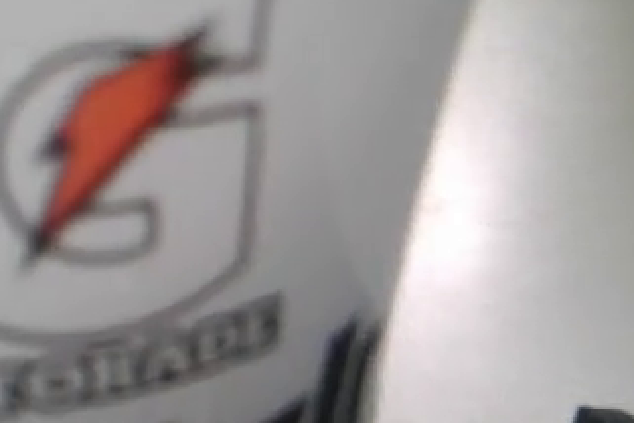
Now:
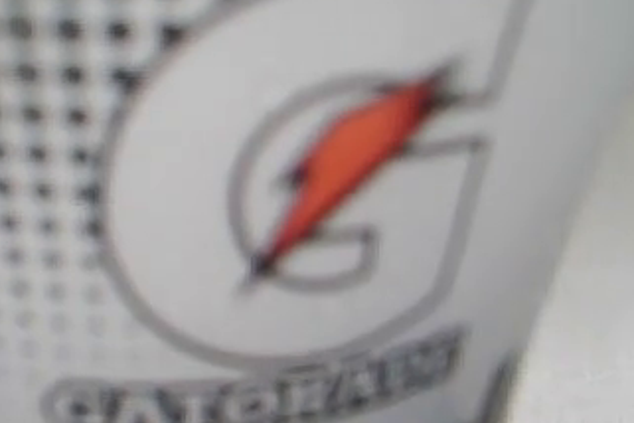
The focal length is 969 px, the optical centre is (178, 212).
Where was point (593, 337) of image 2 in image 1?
[529, 324]
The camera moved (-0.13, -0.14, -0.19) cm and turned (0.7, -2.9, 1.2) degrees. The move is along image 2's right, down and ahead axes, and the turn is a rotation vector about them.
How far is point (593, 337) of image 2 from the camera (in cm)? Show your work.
Same point in image 1: (529, 324)
Lens distortion: small
Corrected for the turn = (529, 324) rotated by (-0.7, 2.9, -1.2) degrees = (589, 330)
Parallax in y = 330 − 337 = -7 px, too small to triangulate
Depth by eye ≈ 23.8 cm
